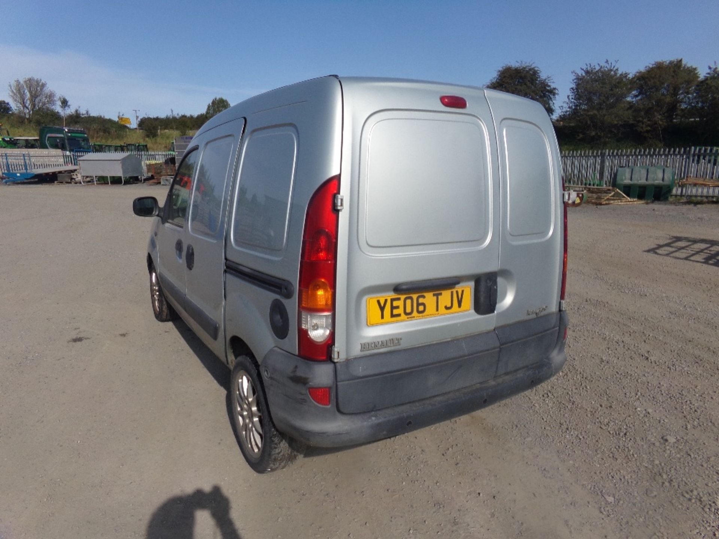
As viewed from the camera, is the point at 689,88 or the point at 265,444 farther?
the point at 689,88

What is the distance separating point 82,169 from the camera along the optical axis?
25.3 metres

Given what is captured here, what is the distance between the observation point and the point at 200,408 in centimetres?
374

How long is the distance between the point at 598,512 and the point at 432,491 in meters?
0.84

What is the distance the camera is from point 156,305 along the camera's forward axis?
217 inches

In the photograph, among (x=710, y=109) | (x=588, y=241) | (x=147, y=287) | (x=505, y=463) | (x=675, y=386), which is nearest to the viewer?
(x=505, y=463)

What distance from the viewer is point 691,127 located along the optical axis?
34312mm

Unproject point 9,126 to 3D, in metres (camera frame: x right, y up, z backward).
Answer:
(-37.54, 15.34, -55.25)

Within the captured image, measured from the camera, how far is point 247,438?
3.06 meters

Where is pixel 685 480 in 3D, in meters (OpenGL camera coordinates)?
(1.78, -1.15, -2.81)

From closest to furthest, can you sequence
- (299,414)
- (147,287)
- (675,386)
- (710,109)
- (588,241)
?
(299,414) → (675,386) → (147,287) → (588,241) → (710,109)

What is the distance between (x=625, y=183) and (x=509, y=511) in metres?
16.7

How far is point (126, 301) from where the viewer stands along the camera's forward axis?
628cm

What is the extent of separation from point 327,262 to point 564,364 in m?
1.86

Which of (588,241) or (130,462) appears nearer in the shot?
(130,462)

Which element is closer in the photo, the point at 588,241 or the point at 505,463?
the point at 505,463

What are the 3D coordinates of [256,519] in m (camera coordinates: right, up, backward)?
(-0.52, -1.27, -2.62)

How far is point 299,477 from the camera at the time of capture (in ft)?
9.75

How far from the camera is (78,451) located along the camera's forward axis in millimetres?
3221

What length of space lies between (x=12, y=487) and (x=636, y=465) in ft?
11.6

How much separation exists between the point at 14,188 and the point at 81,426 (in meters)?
25.1

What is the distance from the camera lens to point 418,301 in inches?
102

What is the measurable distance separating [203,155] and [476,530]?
2992 mm
